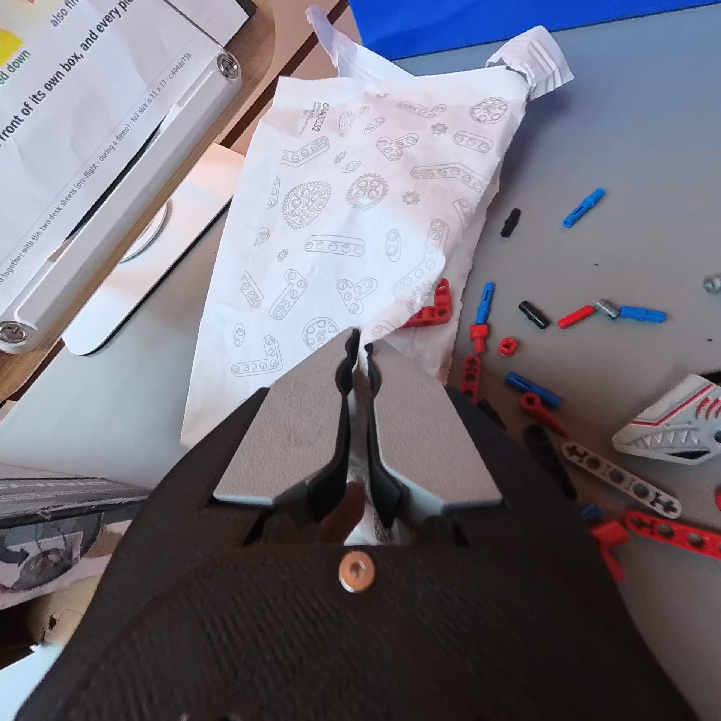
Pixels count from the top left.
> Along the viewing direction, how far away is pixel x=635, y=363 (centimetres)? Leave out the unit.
13.0
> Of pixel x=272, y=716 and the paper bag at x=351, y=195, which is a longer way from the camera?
paper bag at x=351, y=195
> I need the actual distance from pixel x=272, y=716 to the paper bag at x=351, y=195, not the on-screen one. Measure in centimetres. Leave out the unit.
16.8
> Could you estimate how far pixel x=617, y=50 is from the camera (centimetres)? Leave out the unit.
18.5
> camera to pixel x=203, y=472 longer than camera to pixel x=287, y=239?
nope
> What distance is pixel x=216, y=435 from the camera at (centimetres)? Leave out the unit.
7.9
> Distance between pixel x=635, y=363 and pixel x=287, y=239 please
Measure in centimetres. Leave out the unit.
17.5
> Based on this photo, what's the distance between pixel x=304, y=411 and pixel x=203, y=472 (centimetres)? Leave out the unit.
2.9
